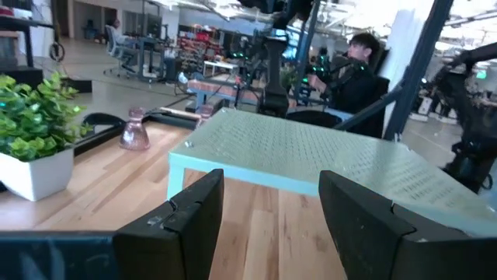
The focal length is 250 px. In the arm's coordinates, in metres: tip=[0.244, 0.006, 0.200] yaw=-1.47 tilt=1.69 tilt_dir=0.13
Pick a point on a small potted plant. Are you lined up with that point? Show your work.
Small potted plant: at (40, 132)
Going straight down, the gripper lands: below the picture
Offset right in the picture ≈ -0.282 m
Offset up in the picture ≈ 0.222 m
Picture right, in the arm's axes = (cos(yaw), sin(yaw)) = (cos(-1.47), sin(-1.47)) = (0.101, -0.995)
Picture up, in the arm's axes = (-sin(yaw), cos(yaw)) = (0.995, 0.101)
Move = offset right × picture right + offset up × picture up = -0.282 × (0.101, -0.995) + 0.222 × (0.995, 0.101) = (0.192, 0.303) m
Target = tip + move = (0.244, 0.006) + (0.192, 0.303) = (0.436, 0.309) m
Distance to move = √(0.192² + 0.303²) = 0.359 m
Lined up (within 0.02 m)? 0.359 ≥ 0.02, so no
